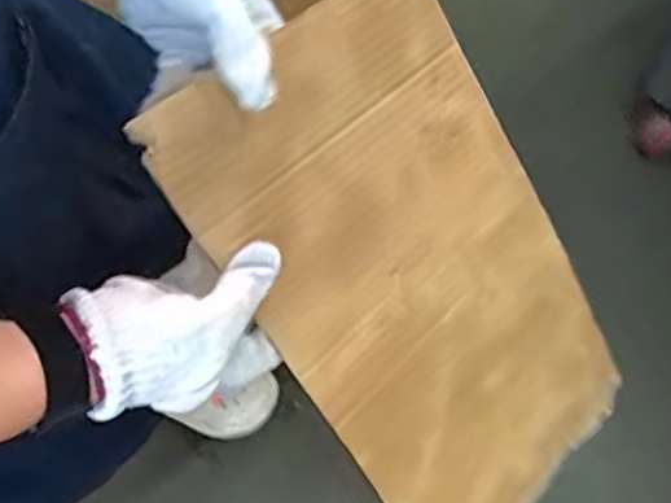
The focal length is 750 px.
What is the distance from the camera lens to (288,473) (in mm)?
1121

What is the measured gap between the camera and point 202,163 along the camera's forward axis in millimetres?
472

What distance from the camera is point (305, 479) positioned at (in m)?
1.115

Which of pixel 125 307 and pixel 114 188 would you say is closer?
pixel 125 307

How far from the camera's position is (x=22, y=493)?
2.138ft

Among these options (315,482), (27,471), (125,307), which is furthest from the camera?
(315,482)

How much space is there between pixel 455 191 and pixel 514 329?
0.430 ft

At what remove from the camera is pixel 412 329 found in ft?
1.812

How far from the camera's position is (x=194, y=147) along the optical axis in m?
0.468

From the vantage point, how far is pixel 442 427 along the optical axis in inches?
22.61

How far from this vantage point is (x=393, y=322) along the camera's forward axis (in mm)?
542

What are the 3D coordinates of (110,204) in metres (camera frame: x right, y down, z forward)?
(-0.160, -0.035, 0.564)

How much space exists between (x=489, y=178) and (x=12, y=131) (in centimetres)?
33.1

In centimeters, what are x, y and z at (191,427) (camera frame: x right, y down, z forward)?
(-20.4, 25.1, 112.4)

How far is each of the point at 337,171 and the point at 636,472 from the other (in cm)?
87.0

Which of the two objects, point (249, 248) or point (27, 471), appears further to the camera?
point (27, 471)

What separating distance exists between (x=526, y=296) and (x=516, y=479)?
6.10 inches

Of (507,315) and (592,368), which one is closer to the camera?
(507,315)

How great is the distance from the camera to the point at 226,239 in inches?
18.85

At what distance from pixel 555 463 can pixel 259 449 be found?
0.577 m

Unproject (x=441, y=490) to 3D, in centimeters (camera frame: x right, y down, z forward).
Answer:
(8.1, 18.1, 57.4)

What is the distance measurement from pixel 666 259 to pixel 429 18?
991 millimetres

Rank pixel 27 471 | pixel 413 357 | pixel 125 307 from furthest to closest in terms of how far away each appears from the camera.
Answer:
1. pixel 27 471
2. pixel 413 357
3. pixel 125 307
